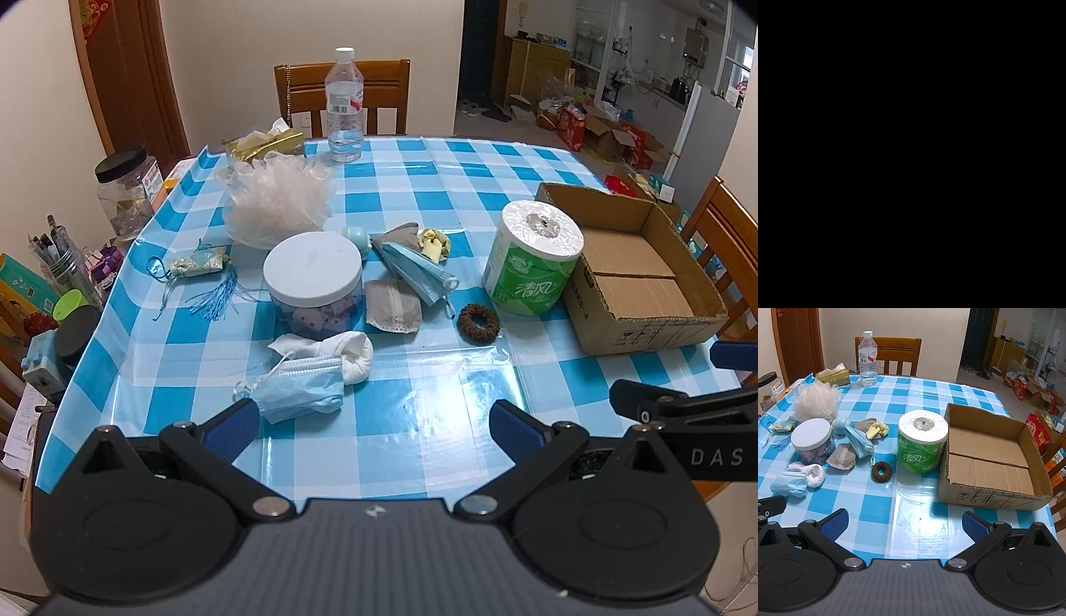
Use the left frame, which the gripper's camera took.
Question: For a 1 inch opening, is the brown scrunchie at pixel (478, 324) narrow enough? Reply YES or NO.
Answer: NO

Question: Give the depth of the tissue pack at pixel (264, 142) relative to the camera.
Answer: Estimated at 23.1 inches.

